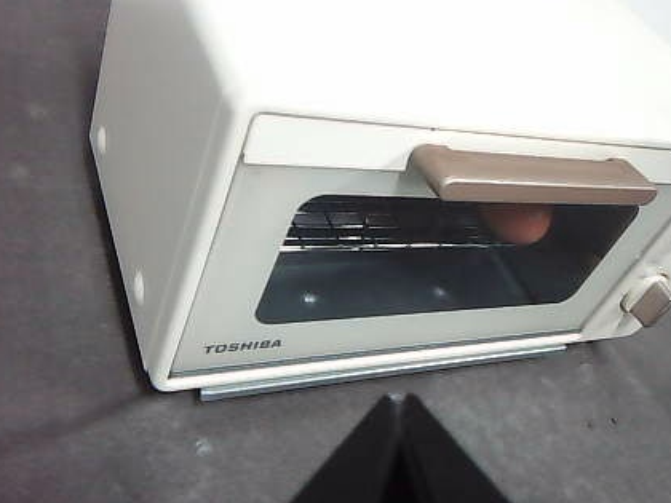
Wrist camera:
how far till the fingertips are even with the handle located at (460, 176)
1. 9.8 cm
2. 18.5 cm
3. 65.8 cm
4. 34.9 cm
2. 18.5 cm
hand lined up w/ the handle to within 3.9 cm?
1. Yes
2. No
1. Yes
